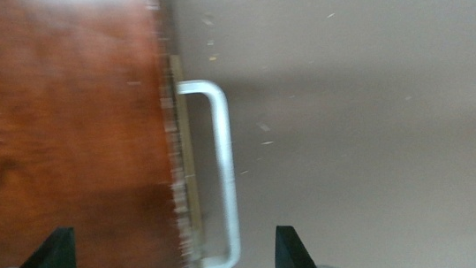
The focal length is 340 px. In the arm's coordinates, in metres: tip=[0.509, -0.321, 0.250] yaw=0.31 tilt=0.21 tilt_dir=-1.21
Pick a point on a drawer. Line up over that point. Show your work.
Drawer: pixel (181, 160)
Spot straight below the gripper: (179, 185)
Error right in the image ≈ 0.002 m
Error up in the image ≈ 0.015 m
Image right, in the arm's axes = (cos(yaw), sin(yaw)) = (cos(0.31), sin(0.31)) = (0.952, 0.305)
Image up, in the arm's axes = (-sin(yaw), cos(yaw)) = (-0.305, 0.952)
Move = error right * image right + error up * image up = 0.002 * (0.952, 0.305) + 0.015 * (-0.305, 0.952) = (-0.003, 0.015) m
New position = tip + move = (0.509, -0.321) + (-0.003, 0.015) = (0.506, -0.306) m
Distance to move = sqrt((-0.003)^2 + 0.015^2) = 0.015 m
Lined up already (within 0.02 m)? 0.015 < 0.02, so yes
